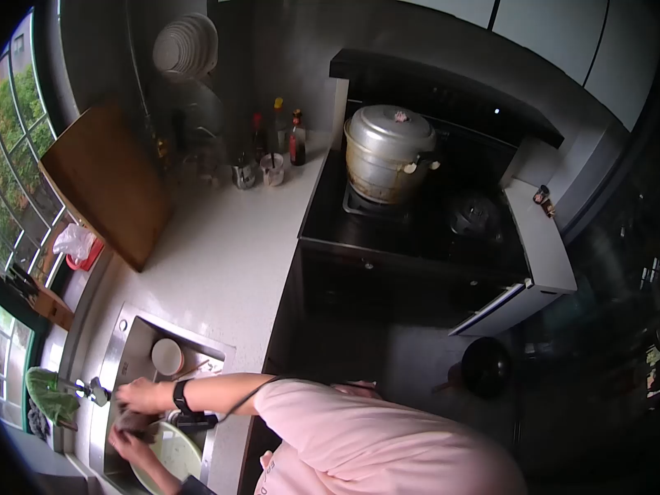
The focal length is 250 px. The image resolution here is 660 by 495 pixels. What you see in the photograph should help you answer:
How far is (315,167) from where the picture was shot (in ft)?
3.300

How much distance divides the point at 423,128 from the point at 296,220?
50.9 cm

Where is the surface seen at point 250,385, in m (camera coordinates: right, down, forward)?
(-0.103, 0.176, 0.278)

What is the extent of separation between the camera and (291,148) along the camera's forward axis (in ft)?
3.105

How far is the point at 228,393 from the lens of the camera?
27.6 cm

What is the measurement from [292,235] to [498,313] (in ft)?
3.721

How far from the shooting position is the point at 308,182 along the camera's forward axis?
94.9 cm

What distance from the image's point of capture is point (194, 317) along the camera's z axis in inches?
24.87

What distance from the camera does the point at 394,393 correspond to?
4.020 ft

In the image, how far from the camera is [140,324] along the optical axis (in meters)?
0.610

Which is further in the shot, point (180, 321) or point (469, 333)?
point (469, 333)

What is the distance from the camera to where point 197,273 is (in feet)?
2.355

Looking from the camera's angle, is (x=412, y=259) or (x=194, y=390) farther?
(x=412, y=259)

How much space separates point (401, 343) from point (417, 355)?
124mm

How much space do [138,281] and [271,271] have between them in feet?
1.565

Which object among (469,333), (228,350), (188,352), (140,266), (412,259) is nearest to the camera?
(228,350)

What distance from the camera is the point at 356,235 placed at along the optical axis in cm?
100.4

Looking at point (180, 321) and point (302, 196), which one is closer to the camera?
point (180, 321)

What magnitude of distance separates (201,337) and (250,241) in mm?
343

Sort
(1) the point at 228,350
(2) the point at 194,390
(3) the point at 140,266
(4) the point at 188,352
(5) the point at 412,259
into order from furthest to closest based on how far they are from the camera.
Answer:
1. (5) the point at 412,259
2. (4) the point at 188,352
3. (3) the point at 140,266
4. (1) the point at 228,350
5. (2) the point at 194,390

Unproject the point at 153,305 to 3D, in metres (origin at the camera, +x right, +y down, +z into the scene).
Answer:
(-0.547, 0.184, 0.631)

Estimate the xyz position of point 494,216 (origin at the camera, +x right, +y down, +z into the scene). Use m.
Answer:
(0.685, -0.127, 0.894)

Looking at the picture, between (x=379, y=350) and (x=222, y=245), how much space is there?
1050 mm
